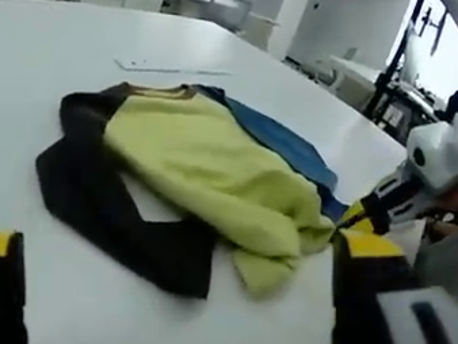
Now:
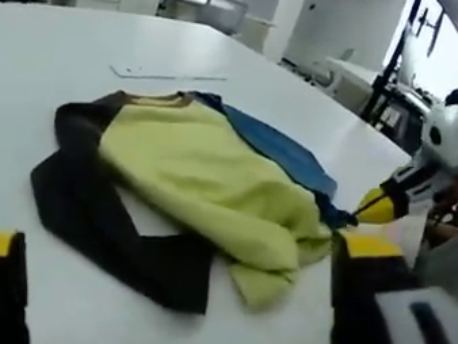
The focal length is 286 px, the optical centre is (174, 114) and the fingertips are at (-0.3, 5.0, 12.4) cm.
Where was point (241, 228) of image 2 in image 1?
[244, 215]
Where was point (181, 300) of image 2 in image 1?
[183, 285]
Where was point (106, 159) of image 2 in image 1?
[111, 146]
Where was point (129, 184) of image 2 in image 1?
[134, 171]
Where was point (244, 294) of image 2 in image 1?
[246, 281]
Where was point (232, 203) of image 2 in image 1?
[235, 191]
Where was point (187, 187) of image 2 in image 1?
[192, 176]
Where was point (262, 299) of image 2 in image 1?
[263, 286]
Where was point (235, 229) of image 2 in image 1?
[237, 216]
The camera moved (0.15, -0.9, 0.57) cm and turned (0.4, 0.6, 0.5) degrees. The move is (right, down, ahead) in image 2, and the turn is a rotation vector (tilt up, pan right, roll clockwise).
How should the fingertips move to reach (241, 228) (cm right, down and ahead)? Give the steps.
Match in image 1: (244, 215)
Lens distortion: too large to triangulate
Depth by eye ≈ 23.3 cm
Right of the camera ≈ 5.9 cm
Down from the camera ≈ 10.0 cm
Offset = (right, down, depth) - fingertips = (5.9, 10.0, 23.3) - (-0.3, 5.0, 12.4) = (6.2, 5.0, 10.9) cm
Between the fingers? no
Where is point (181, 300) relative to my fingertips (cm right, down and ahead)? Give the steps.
Match in image 1: (183, 285)
Lens distortion: too large to triangulate
Depth by eye ≈ 17.6 cm
Right of the camera ≈ 0.5 cm
Down from the camera ≈ 13.5 cm
Offset = (right, down, depth) - fingertips = (0.5, 13.5, 17.6) - (-0.3, 5.0, 12.4) = (0.8, 8.5, 5.2) cm
Between the fingers? no
